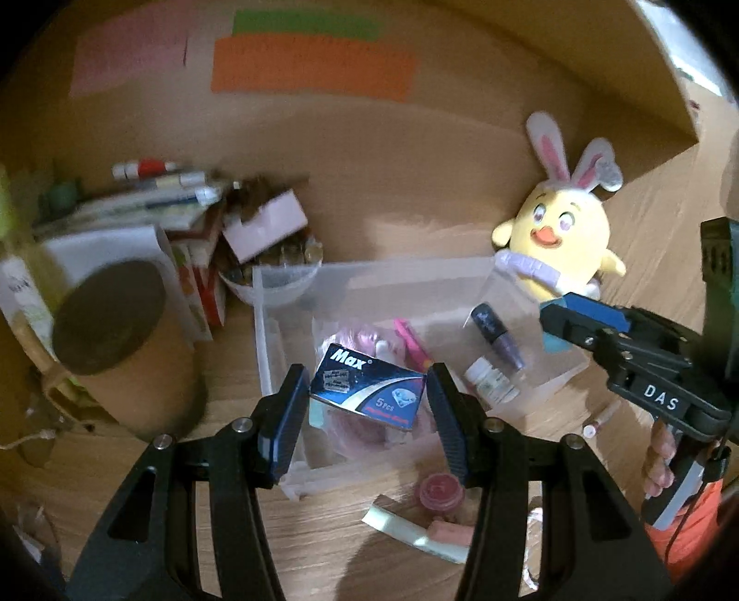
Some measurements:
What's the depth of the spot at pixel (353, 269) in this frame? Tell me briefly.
Somewhere near 242mm.

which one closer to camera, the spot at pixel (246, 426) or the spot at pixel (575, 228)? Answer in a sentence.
The spot at pixel (246, 426) sits closer.

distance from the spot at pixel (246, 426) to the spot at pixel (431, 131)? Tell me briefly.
About 335mm.

